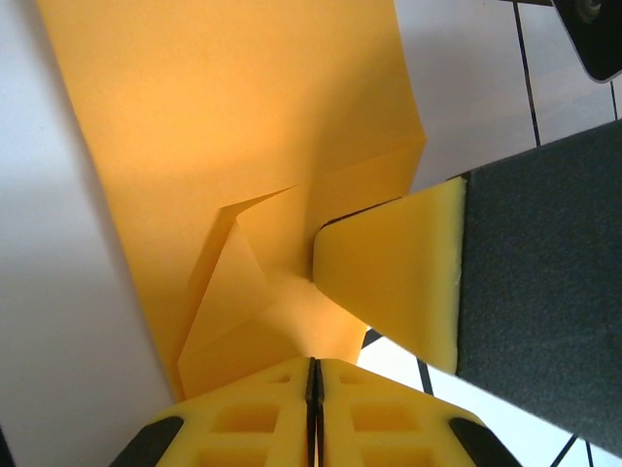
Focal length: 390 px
What's the 3D distance the surface at (94, 409) to the surface at (151, 240)?
(A) 11.3 centimeters
(B) 3.3 centimeters
(C) 6.1 centimeters

(B) 3.3 centimeters

What's the depth to the surface at (151, 240)?
(A) 7.6 centimeters
(B) 14.2 centimeters

(A) 7.6 centimeters

What's the distance between the surface at (474, 393) and the surface at (495, 394)?
(A) 8.2 centimeters
(B) 16.9 centimeters

(A) 8.2 centimeters

